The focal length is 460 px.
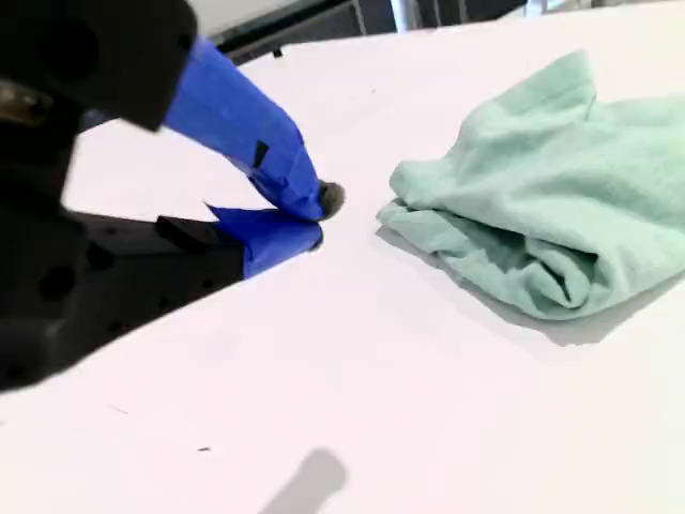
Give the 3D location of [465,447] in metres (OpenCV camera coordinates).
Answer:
(0.030, 0.067, 0.143)

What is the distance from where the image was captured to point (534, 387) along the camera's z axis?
5.90 inches

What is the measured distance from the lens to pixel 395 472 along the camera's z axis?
0.14 meters

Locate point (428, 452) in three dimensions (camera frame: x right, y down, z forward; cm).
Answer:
(1.9, 7.0, 14.5)

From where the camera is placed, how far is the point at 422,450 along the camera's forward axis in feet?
0.48

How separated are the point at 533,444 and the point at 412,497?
3.9 centimetres

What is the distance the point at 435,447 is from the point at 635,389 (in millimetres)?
62

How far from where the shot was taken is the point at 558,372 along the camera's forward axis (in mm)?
151

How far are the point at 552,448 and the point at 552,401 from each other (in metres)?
0.02

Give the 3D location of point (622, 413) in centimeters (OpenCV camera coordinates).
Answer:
(7.2, 5.1, 13.3)

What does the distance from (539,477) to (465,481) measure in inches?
0.81

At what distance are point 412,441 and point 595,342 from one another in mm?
70

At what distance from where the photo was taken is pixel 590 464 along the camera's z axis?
125 millimetres

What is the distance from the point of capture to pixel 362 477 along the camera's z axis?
14.8 centimetres

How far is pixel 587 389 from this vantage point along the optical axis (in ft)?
0.47

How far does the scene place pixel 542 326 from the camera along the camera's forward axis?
169mm

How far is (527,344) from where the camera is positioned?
165mm

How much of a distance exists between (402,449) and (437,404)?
0.02 m
